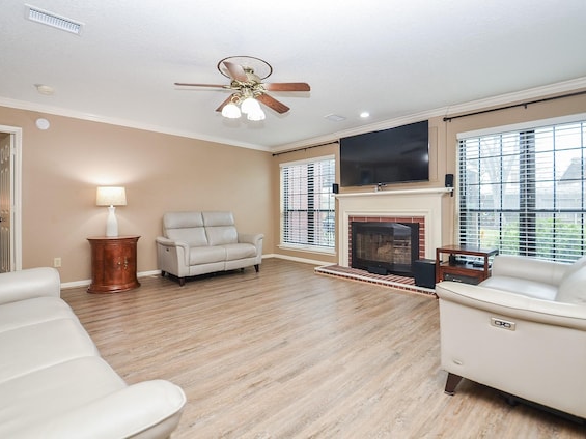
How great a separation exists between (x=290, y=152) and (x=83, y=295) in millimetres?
4407

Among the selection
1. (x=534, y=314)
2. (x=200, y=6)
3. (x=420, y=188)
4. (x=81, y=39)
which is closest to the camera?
(x=534, y=314)

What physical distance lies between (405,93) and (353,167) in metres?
1.68

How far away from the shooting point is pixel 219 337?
2576 mm

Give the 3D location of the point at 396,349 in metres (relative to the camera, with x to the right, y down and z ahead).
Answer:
(0.81, 1.02, 2.32)

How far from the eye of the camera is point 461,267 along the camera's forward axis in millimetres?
3552

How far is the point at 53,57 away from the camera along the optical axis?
2.74m

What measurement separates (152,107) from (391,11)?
3243mm

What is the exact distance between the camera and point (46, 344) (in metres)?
1.35

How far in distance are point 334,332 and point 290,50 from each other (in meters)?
2.53

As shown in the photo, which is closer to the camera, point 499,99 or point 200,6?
point 200,6

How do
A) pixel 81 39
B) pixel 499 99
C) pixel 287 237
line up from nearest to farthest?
pixel 81 39, pixel 499 99, pixel 287 237

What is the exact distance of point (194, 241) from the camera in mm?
4960

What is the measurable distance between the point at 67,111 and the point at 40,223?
5.24 ft

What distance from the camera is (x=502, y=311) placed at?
1.52m

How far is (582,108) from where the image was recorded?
320 cm

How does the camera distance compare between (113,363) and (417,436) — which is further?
(113,363)

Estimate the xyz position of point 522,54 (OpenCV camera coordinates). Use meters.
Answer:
(2.08, -1.50, 2.69)

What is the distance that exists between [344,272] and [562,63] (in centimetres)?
352

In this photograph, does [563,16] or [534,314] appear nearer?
[534,314]

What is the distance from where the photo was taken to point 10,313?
1.68m

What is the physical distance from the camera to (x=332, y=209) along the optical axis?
577 cm

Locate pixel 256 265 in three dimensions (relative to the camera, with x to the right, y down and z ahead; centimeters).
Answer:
(-63, 81, 520)
